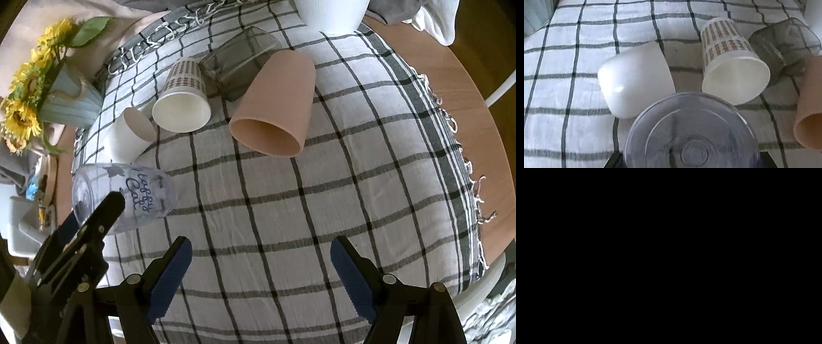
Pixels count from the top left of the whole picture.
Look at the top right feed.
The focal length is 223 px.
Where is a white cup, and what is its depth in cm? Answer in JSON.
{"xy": [636, 84], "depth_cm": 19.7}
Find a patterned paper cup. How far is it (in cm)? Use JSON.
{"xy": [729, 66], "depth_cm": 21.1}
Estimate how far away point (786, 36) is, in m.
0.258
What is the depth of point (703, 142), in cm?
10.2
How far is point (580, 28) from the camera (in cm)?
30.4
